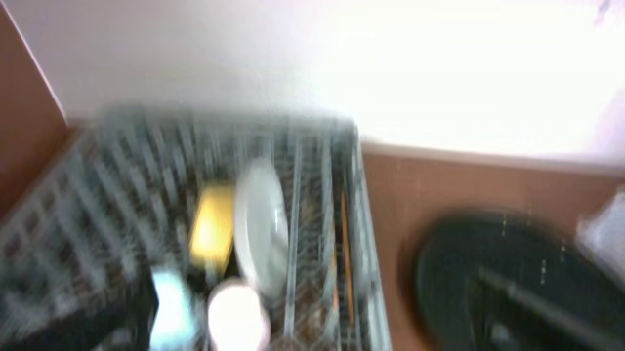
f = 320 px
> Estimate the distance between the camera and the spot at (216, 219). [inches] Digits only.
16.4
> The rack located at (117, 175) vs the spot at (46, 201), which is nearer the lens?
spot at (46, 201)
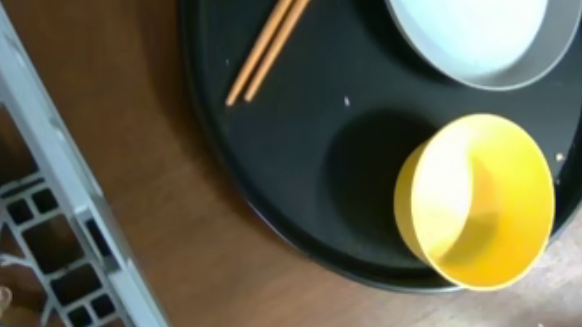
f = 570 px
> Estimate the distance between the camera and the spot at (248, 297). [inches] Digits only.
14.8
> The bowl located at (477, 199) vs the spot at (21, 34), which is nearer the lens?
spot at (21, 34)
